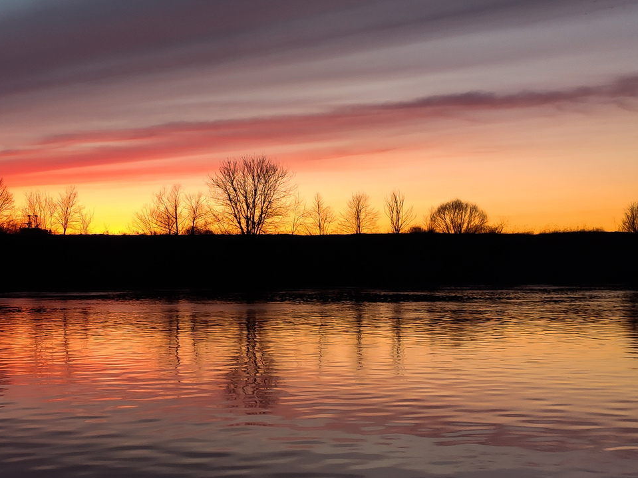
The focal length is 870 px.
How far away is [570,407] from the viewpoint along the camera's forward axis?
20.6 metres

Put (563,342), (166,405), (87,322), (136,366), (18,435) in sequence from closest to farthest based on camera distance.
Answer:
(18,435) → (166,405) → (136,366) → (563,342) → (87,322)

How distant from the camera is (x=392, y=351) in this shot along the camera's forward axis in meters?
32.4

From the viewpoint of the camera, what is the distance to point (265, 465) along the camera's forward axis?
1411 centimetres

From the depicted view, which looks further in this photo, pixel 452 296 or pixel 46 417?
pixel 452 296

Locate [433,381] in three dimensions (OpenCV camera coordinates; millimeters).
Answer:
(3040, 3917, 24492)

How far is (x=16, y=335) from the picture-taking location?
37.6 meters

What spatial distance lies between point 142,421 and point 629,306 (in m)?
50.7

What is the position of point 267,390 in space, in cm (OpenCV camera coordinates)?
(-133, 390, 2226)

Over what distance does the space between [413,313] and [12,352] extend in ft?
98.7

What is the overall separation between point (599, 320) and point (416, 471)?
120ft

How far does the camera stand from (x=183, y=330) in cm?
3989

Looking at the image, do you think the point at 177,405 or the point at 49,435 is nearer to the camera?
the point at 49,435

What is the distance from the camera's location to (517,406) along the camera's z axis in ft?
67.5

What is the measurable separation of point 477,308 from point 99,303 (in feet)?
90.5

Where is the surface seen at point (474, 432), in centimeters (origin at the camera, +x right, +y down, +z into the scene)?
(293, 375, 1739)

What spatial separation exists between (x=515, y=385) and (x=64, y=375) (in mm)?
12585

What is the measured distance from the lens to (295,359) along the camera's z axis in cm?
2910

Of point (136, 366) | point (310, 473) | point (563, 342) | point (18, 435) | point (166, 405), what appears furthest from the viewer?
point (563, 342)

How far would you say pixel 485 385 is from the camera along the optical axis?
23.8m

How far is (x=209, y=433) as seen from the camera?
54.9 feet

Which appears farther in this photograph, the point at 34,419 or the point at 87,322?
the point at 87,322

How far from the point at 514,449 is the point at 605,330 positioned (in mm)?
27647
